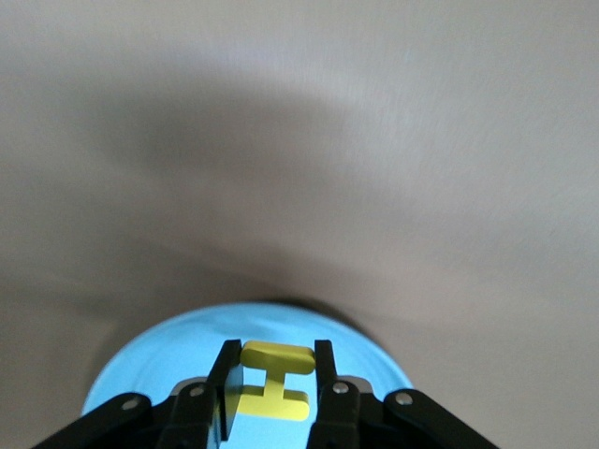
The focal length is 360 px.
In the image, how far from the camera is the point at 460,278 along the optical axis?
7.96 inches

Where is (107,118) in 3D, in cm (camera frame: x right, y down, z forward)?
(-9.4, -5.2, 17.4)

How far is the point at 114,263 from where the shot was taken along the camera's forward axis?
19.4 centimetres

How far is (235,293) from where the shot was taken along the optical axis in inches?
7.91

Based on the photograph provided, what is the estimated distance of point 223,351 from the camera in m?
0.15

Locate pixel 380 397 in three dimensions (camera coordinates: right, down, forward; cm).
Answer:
(4.7, 10.2, 21.4)

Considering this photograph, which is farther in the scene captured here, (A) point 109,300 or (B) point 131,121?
(A) point 109,300

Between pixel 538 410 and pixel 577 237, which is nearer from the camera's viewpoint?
pixel 577 237

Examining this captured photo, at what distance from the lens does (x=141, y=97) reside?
17.1cm

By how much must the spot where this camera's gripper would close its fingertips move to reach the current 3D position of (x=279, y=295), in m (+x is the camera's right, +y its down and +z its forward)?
(-0.002, -0.021, 0.038)

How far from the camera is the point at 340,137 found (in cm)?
17.9

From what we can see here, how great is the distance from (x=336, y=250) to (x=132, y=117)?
0.12 meters

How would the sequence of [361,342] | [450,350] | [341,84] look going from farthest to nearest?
[450,350], [361,342], [341,84]

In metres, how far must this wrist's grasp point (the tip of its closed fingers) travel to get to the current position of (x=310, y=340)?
0.04

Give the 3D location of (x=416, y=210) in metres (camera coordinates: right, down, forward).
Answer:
(0.061, -0.008, 0.191)

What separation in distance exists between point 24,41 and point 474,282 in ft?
0.83

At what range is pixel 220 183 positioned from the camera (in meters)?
0.18

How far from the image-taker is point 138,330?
0.676 feet

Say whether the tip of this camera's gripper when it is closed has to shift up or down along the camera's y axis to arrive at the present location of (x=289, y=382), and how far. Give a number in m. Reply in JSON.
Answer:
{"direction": "down", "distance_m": 0.030}

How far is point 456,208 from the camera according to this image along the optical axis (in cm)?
19.1

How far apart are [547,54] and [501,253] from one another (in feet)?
0.33

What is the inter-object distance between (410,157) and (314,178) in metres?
0.05

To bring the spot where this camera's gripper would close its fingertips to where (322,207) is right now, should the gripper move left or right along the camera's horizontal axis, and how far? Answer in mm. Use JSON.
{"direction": "right", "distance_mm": 22}

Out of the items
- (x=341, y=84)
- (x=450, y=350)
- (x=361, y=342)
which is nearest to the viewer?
(x=341, y=84)

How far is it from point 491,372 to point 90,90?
271 mm

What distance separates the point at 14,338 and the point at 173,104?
0.536 feet

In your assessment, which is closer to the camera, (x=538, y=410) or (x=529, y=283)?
(x=529, y=283)
